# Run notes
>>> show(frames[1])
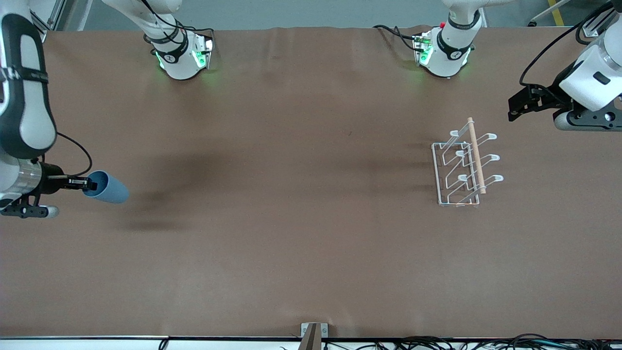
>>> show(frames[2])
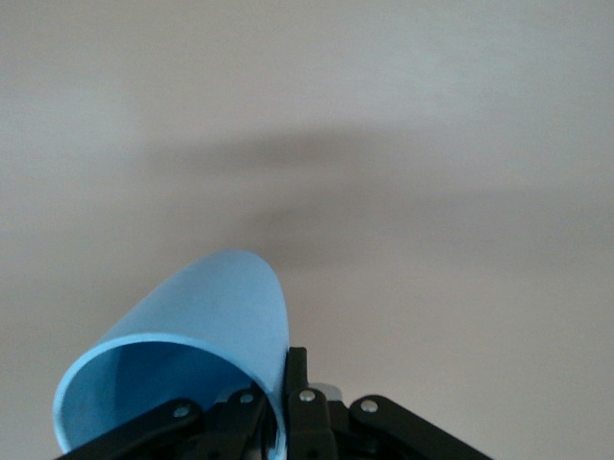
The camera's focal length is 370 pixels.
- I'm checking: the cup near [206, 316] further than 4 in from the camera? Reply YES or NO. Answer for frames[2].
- YES.
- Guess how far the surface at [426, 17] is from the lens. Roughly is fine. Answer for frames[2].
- About 12 in.
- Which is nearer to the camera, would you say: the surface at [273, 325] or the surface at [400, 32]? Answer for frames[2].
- The surface at [273, 325].
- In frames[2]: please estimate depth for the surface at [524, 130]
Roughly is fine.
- About 13 in.
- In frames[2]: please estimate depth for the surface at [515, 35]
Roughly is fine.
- About 12 in.
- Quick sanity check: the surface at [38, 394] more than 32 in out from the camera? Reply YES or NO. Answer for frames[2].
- NO.
